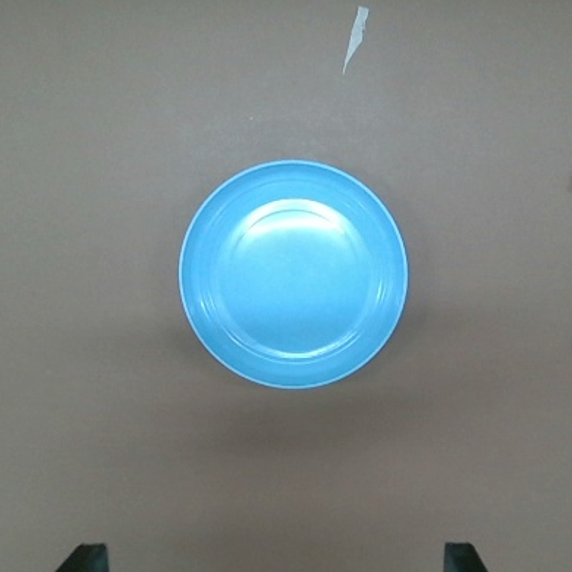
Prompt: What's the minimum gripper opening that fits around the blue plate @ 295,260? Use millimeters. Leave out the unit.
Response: 197

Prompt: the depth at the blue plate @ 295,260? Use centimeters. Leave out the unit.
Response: 50.9

